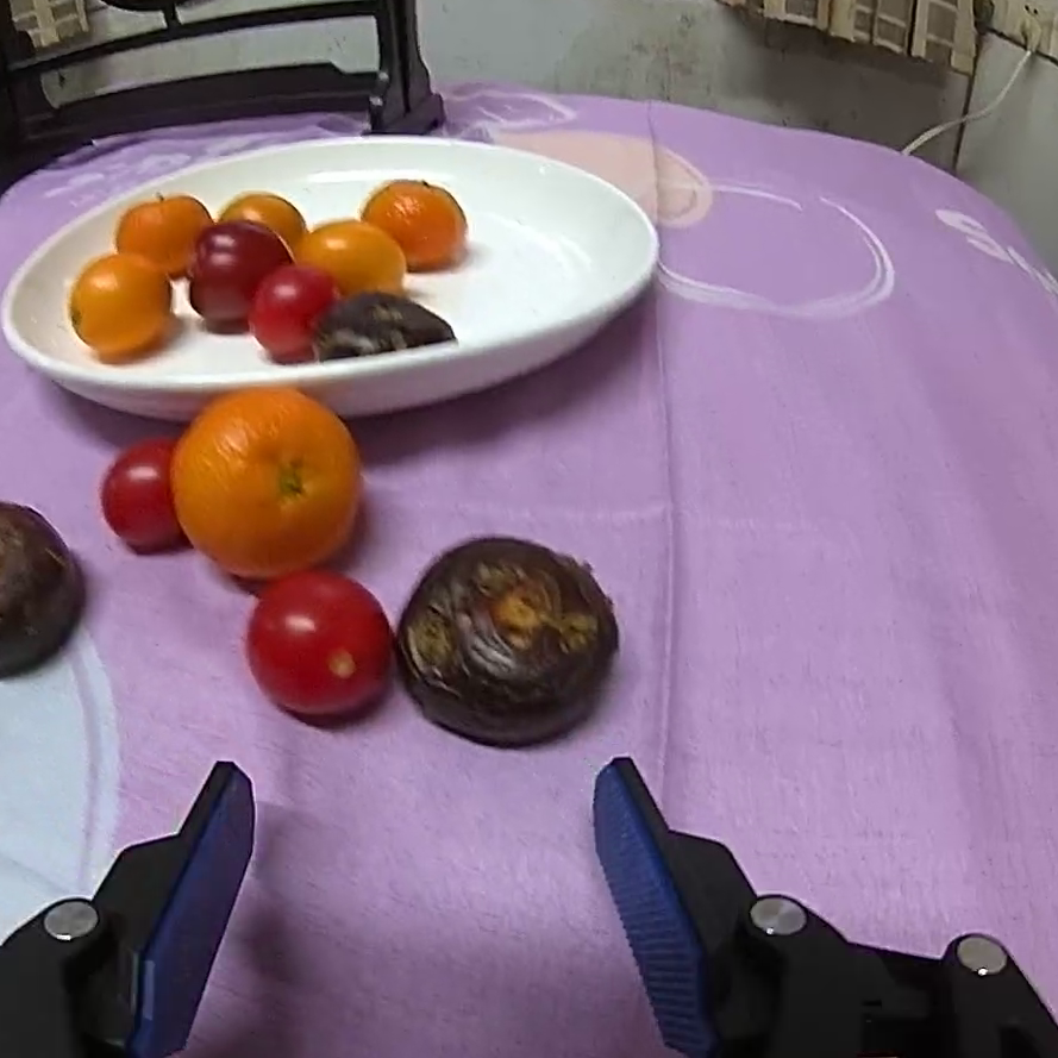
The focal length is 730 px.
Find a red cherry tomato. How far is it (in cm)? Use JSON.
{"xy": [315, 632], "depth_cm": 13.9}
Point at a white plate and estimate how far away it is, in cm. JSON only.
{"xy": [559, 250], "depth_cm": 28.0}
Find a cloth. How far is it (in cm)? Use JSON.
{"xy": [957, 653], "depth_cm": 14.6}
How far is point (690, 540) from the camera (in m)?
0.179
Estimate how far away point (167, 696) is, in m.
0.157
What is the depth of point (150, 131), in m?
0.483
